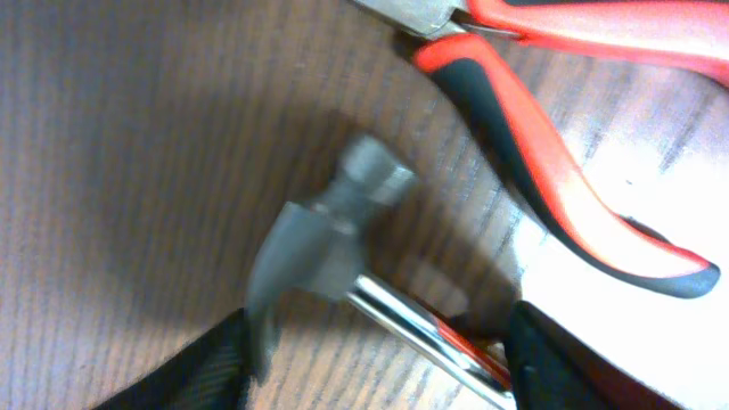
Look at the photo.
* **fingertip move to the red-handled pliers @ [669, 33] (L/R, U/D, F/B):** right 56 millimeters, then up 71 millimeters, then forward 1 millimeter
* **fingers-to-small hammer @ [312, 255] vertical offset, gripper frame:** up 25 millimeters
* **the small hammer @ [312, 255] sideways correction:** left 11 millimeters
